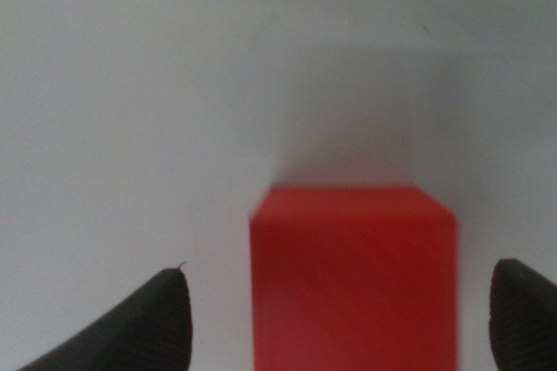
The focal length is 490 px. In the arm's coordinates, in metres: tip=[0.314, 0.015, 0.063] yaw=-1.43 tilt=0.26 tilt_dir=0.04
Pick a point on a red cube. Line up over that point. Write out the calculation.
Red cube: at (353, 279)
Where the gripper would land: (343, 296)
Error right in the image ≈ 0.003 m
Error up in the image ≈ 0.005 m
Image right, in the arm's axes = (cos(yaw), sin(yaw)) = (cos(-1.43), sin(-1.43)) = (0.140, -0.990)
Image up, in the arm's axes = (-sin(yaw), cos(yaw)) = (0.990, 0.140)
Move = error right × image right + error up × image up = 0.003 × (0.140, -0.990) + 0.005 × (0.990, 0.140) = (0.005, -0.002) m
Goal = tip + move = (0.314, 0.015) + (0.005, -0.002) = (0.319, 0.013) m
Length of the move = √(0.005² + (-0.002)²) = 0.005 m
Lined up already (within 0.02 m)? 0.005 < 0.02, so yes
